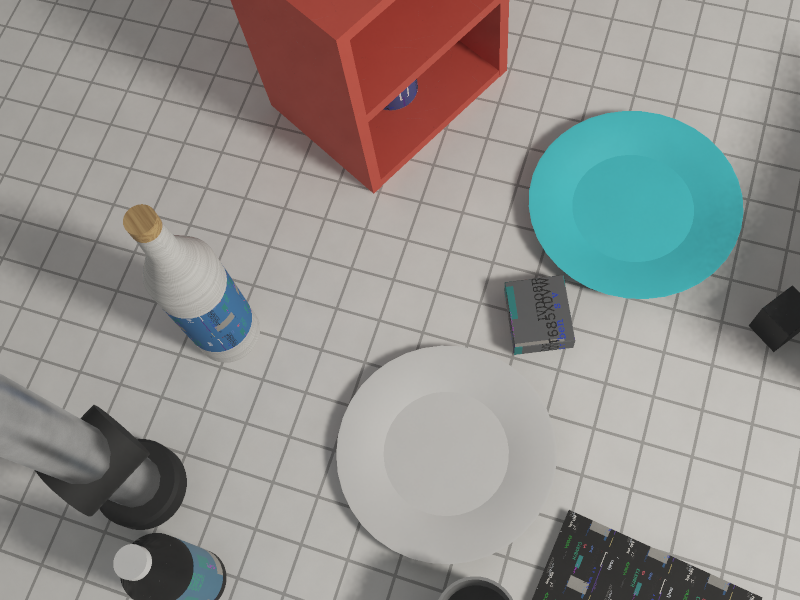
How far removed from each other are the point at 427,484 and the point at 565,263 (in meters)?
0.298

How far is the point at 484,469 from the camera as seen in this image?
1.005m

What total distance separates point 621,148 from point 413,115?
10.21 inches

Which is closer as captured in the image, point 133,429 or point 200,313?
point 200,313

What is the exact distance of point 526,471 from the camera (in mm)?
994

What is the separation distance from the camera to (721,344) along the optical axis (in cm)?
103.6

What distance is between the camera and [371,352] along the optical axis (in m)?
1.069

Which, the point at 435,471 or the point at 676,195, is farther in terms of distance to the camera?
the point at 676,195

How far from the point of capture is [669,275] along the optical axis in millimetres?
1058

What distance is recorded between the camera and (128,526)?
0.990m

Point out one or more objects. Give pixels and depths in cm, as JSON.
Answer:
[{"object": "plate", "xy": [446, 454], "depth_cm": 101.5}, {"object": "bottle", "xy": [169, 570], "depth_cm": 84.2}]

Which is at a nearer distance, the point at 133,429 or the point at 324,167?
the point at 133,429

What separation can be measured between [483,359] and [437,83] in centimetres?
37.1

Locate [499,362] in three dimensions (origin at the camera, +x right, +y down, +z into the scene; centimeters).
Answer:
(11.1, 7.0, 103.6)

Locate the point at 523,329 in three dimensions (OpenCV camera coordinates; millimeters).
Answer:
(138, 33, 1035)

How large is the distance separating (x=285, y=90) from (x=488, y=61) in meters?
0.265

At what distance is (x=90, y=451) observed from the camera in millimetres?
821

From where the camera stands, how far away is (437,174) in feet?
3.759
